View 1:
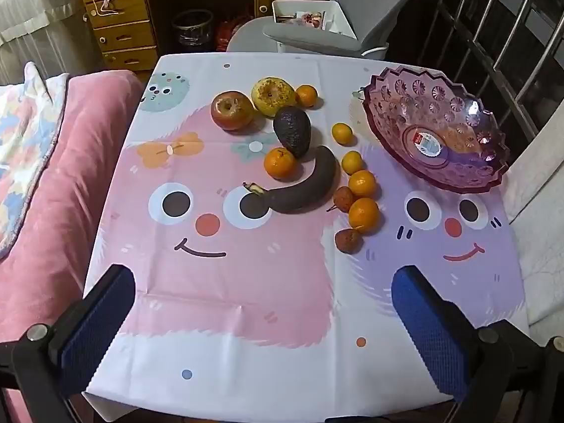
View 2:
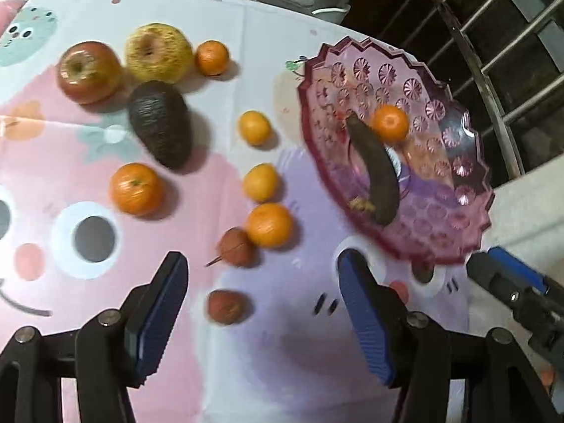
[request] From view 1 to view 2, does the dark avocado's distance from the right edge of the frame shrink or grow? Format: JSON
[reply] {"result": "grow"}
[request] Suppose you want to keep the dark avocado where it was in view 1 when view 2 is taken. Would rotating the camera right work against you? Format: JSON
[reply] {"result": "yes"}
